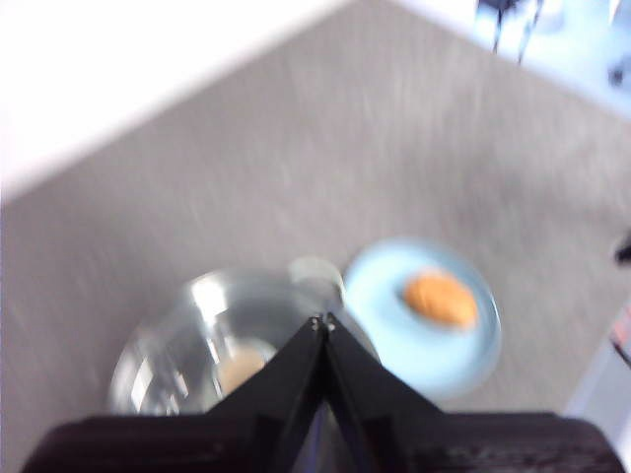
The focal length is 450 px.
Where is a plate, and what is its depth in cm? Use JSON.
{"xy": [441, 360], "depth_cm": 56.0}
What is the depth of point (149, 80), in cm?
79.1
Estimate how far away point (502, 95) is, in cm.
87.2
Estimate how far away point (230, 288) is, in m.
0.46
